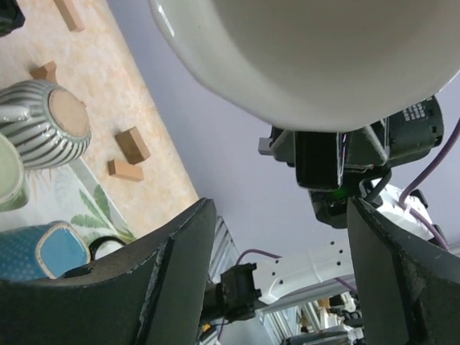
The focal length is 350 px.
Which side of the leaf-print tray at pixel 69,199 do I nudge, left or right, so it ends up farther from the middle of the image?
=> right
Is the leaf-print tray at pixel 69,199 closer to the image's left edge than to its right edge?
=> yes
